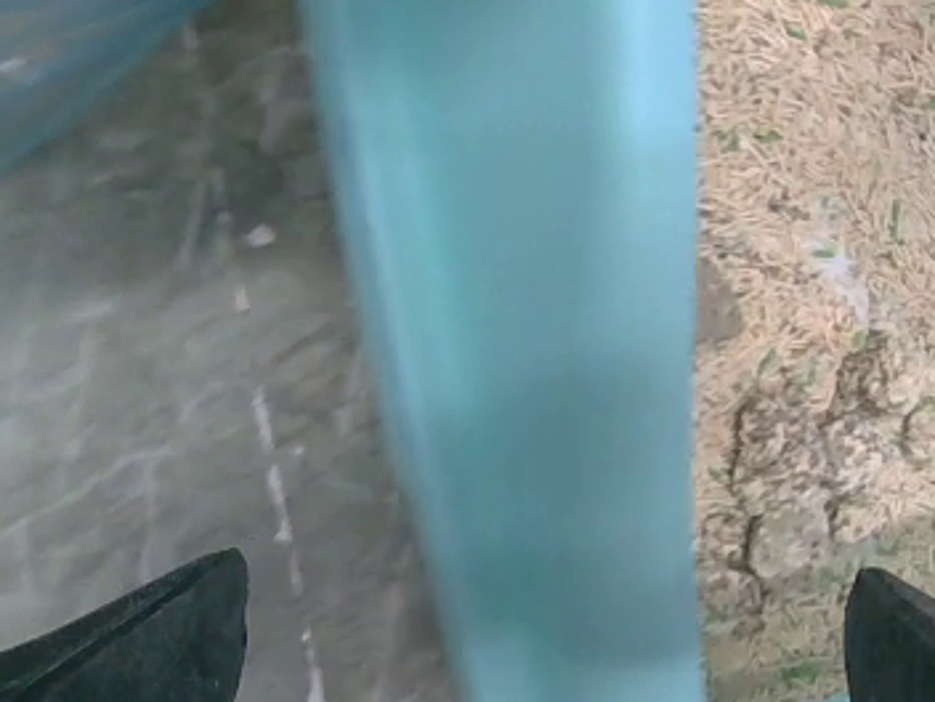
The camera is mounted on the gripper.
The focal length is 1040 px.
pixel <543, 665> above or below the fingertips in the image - below
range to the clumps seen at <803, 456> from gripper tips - 23.4 cm
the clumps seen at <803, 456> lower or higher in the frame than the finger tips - higher
